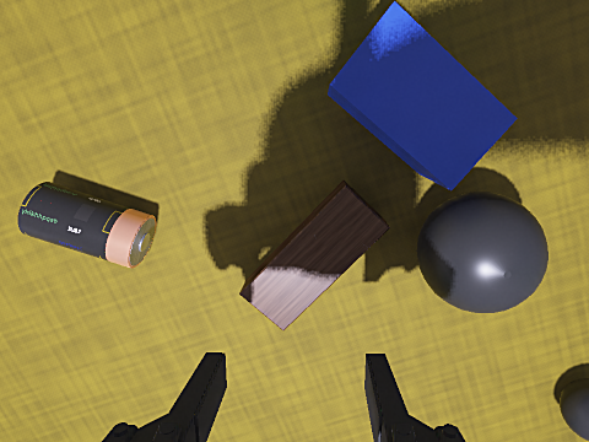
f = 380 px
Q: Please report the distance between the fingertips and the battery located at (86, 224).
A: About 13.9 centimeters straight-line.
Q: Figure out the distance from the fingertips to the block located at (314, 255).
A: About 6.9 centimeters straight-line.
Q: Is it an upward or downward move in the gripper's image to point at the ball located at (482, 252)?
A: Direction: up.
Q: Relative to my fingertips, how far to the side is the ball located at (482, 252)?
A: My estimate is 8.8 centimeters right.
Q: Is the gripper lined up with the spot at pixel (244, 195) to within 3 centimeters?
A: no
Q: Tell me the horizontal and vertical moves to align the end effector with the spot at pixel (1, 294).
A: That's 20.0 centimeters left and 0.1 centimeters up.
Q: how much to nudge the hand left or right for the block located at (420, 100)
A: Should be 5.5 centimeters right.
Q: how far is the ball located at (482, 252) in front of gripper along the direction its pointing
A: It's 1.9 centimeters.
